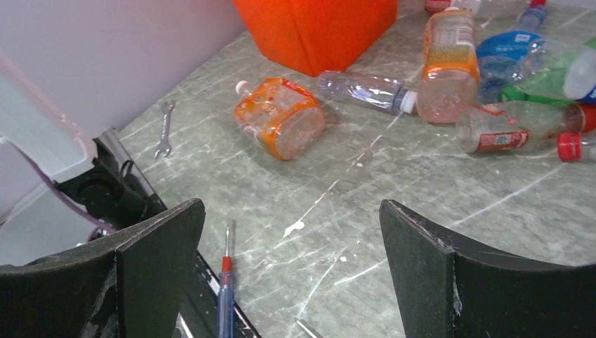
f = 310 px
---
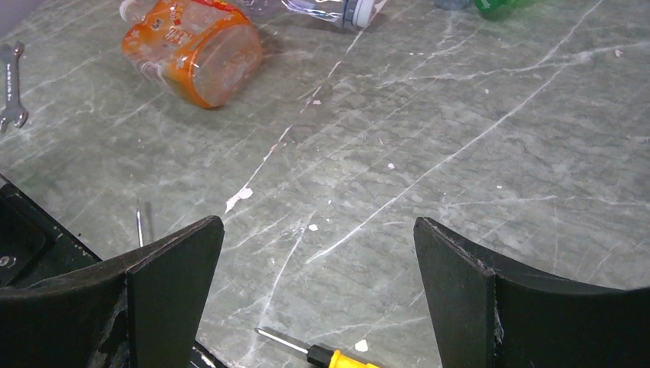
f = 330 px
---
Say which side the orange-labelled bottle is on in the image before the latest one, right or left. right
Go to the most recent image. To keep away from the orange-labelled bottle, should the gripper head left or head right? right
